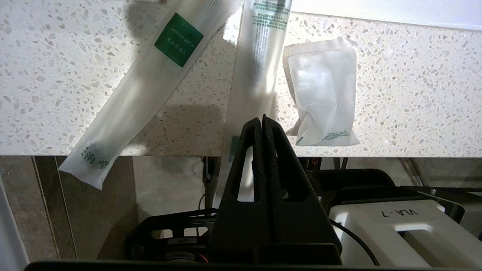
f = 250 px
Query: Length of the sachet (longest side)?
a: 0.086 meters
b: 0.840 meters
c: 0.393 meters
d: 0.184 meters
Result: a
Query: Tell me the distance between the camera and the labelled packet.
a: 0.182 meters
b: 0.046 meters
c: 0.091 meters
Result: a
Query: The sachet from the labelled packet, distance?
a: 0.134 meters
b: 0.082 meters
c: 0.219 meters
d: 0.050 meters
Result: a
